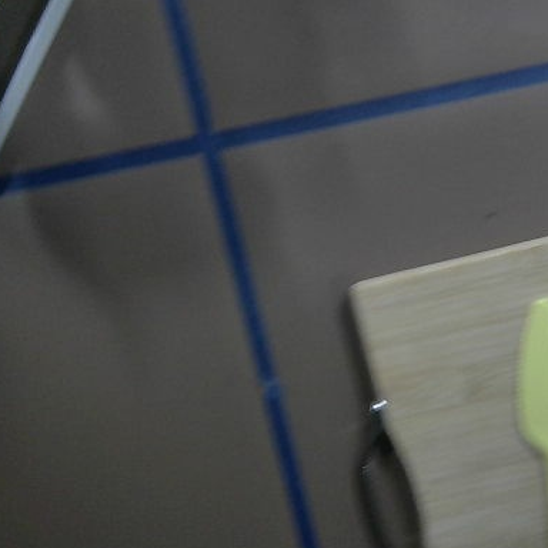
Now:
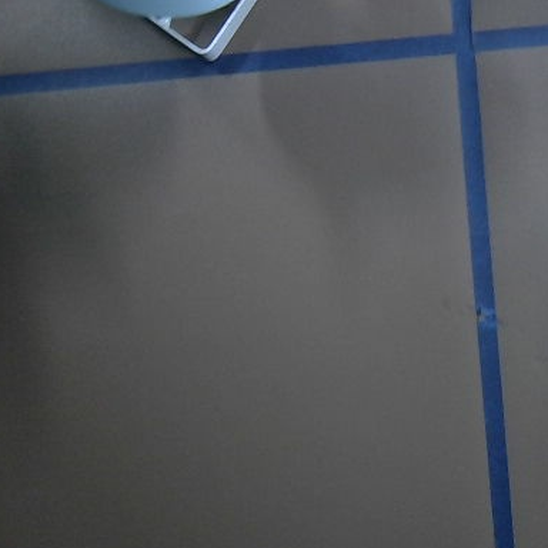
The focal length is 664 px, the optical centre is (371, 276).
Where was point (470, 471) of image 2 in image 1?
[274, 529]
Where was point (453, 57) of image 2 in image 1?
[202, 156]
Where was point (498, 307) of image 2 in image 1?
[277, 378]
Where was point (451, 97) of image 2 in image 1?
[205, 194]
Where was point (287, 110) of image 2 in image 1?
[56, 226]
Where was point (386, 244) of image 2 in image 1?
[166, 336]
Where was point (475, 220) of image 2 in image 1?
[245, 304]
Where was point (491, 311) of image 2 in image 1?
[271, 383]
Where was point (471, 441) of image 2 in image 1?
[271, 503]
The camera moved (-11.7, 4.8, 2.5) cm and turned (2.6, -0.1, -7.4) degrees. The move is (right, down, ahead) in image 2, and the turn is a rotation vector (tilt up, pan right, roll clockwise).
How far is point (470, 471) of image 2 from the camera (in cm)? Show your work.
In image 1: (274, 529)
Lens distortion: small
Without the rotation = (274, 529) rotated by (-2.6, 0.1, 7.4) degrees = (239, 549)
Parallax in x = 239 - 470 = -231 px
Pixels from centre = 239 - 371 = -132 px
Depth = (focal length × move right - pixels from centre × move ahead) / parallax = (664 × (-11.7) - (-132) × 2.5) / (-231) = (-7768.8 - (-330)) / (-231) = -7438.8 / (-231) = 32.2 cm
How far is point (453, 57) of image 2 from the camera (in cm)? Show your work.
In image 1: (202, 156)
Lens distortion: small
Without the rotation = (202, 156) rotated by (-2.6, 0.1, 7.4) degrees = (219, 166)
Parallax in x = 219 - 453 = -234 px
Pixels from centre = 219 - 371 = -152 px
Depth = (focal length × move right - pixels from centre × move ahead) / parallax = (664 × (-11.7) - (-152) × 2.5) / (-234) = (-7768.8 - (-380)) / (-234) = -7388.8 / (-234) = 31.6 cm
